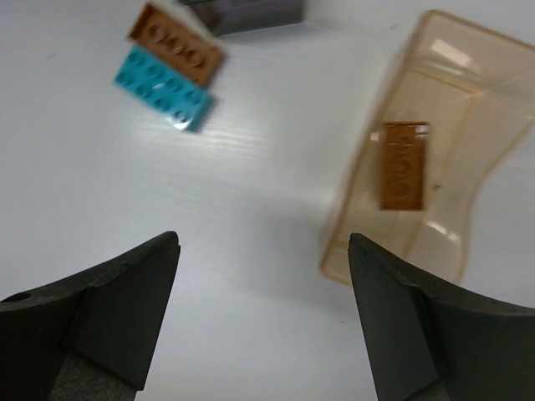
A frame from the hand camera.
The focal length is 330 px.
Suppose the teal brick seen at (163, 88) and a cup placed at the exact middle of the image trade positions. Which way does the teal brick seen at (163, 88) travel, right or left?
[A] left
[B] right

B

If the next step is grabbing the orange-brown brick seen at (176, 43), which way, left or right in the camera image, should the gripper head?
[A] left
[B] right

A

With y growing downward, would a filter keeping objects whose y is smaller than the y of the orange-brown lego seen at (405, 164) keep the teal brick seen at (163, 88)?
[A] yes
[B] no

A

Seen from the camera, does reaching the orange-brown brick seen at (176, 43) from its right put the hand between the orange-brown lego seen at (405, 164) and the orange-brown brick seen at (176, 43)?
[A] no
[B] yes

B

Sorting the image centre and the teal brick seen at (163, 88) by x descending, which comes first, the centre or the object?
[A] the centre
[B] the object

A

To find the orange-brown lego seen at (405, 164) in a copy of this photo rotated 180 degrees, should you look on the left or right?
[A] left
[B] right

A

